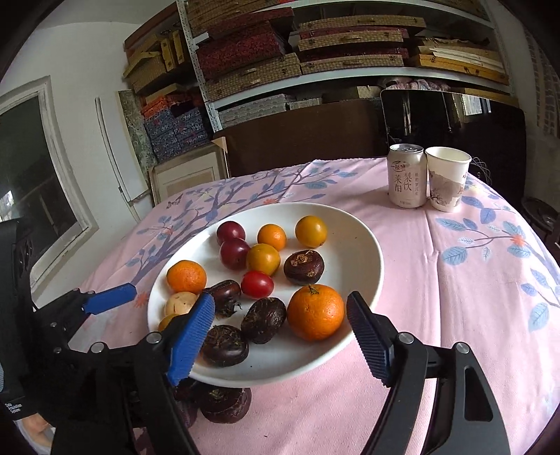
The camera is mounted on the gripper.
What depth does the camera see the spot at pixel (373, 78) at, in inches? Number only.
33.6
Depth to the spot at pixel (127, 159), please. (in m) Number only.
1.120
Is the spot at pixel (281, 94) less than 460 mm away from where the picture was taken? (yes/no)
No
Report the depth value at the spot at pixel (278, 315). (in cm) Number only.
15.4
